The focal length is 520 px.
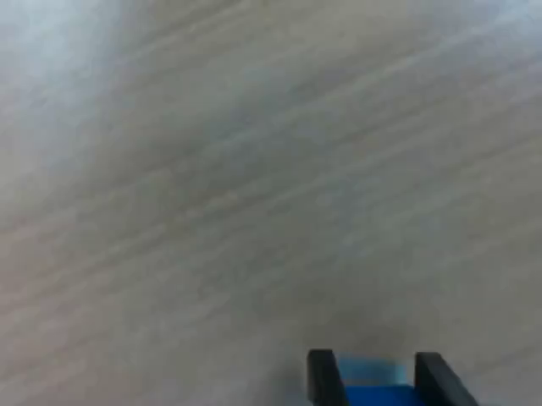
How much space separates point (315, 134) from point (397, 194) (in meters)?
0.033

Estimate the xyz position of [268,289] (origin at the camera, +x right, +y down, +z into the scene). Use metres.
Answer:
(-0.001, 0.029, 0.173)

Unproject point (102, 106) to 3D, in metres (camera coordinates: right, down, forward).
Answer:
(-0.054, -0.032, 0.167)

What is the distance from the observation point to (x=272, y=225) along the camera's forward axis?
17.1 centimetres

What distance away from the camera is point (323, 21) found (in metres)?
0.164

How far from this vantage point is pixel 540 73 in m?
0.166

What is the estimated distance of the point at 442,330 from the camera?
17.4 centimetres

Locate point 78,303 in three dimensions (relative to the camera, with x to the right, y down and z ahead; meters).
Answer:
(-0.064, 0.033, 0.173)

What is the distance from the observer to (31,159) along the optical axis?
0.169 m

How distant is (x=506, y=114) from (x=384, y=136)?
3.9cm

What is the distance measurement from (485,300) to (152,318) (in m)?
0.111

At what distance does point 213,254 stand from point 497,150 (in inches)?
3.86

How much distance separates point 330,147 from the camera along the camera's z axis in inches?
6.62

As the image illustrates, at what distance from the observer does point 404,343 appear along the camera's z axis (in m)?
0.175

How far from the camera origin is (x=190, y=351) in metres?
0.175

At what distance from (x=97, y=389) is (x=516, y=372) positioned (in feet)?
0.462

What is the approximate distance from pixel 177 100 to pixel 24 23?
0.053 meters

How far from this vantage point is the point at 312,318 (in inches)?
6.84
